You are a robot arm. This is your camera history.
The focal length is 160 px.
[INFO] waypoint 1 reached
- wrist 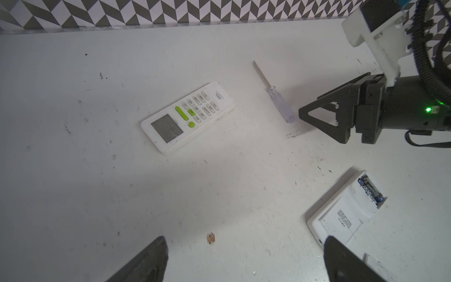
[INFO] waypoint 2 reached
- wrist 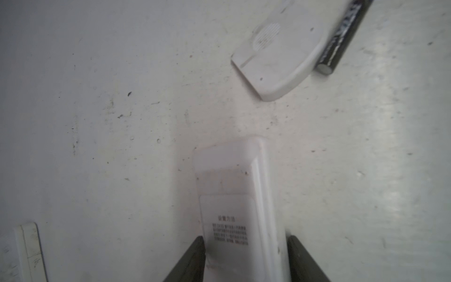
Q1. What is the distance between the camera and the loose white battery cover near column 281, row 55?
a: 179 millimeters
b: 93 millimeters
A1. b

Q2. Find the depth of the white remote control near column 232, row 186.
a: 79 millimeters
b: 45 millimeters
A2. a

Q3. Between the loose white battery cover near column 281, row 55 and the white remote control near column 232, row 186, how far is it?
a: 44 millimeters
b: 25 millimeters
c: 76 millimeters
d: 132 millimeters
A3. c

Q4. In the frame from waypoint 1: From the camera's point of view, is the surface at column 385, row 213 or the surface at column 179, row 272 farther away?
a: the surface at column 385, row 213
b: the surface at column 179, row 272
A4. a

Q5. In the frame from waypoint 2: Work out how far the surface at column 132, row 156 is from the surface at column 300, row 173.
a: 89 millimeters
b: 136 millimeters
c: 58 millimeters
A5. b

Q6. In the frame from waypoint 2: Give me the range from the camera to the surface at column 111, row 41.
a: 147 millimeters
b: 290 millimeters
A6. a

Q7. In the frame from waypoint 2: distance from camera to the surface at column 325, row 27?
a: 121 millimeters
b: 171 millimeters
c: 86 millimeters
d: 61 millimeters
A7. c

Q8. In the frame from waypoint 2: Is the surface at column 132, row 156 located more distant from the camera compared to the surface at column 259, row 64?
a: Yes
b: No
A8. a

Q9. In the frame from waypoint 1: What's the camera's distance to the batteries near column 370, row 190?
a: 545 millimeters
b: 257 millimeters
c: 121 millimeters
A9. b

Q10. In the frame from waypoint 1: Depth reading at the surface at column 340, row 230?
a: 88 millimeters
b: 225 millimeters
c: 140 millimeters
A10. b

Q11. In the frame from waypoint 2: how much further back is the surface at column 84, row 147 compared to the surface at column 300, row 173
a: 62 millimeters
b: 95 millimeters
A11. a

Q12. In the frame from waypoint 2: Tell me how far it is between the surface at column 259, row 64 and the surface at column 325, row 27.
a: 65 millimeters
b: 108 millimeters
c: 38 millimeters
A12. c

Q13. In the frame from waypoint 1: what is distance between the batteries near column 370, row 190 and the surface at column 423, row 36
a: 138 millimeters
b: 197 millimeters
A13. b

